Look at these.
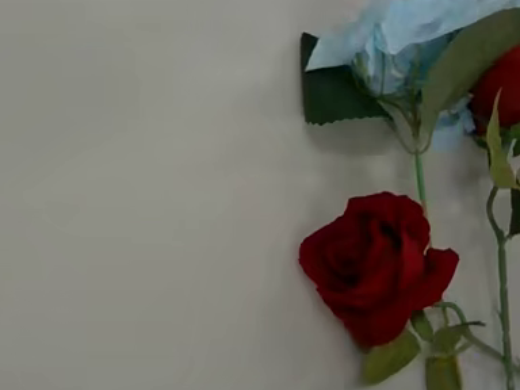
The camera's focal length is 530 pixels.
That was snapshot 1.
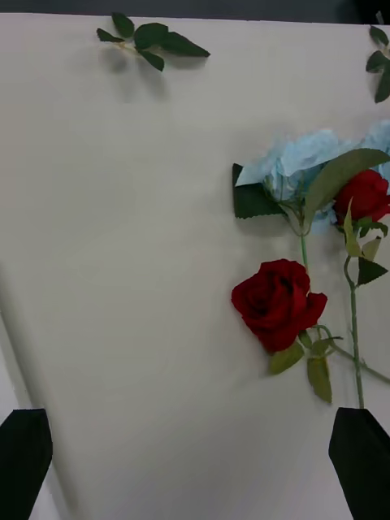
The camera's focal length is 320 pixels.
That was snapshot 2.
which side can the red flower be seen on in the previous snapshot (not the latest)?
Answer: right
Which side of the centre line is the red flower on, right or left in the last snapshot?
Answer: right
